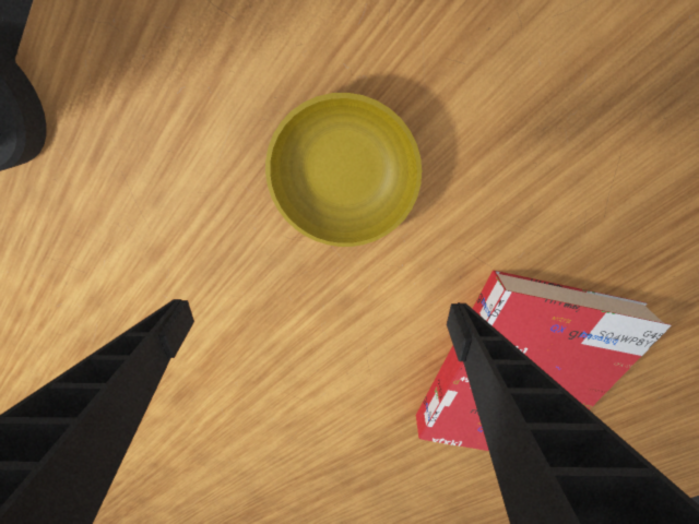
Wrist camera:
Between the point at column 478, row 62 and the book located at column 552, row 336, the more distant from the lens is the book located at column 552, row 336.
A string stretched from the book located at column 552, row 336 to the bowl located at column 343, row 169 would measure 0.214 m.
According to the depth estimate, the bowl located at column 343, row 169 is 0.237 m from the camera.
